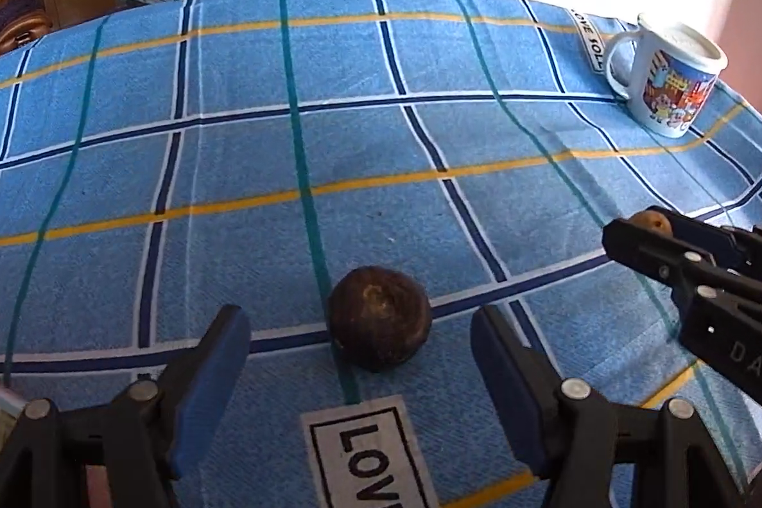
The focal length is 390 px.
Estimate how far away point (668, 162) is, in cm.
25.4
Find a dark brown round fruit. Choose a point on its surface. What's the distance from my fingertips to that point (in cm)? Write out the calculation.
Where the fingertips would meet: pixel (358, 312), depth ≈ 13.1 cm
Dark brown round fruit: pixel (378, 311), depth ≈ 13.2 cm
Ahead = object depth - fingertip depth = 13.2 - 13.1 = 0.1 cm
Right of the fingertips ≈ 0.7 cm
Down from the fingertips ≈ 0.0 cm
Straight-line distance = √(ahead² + right² + down²) = √(0.1² + 0.7² + 0.0²) = 0.7 cm
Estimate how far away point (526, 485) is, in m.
0.103
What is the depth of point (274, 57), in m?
0.264
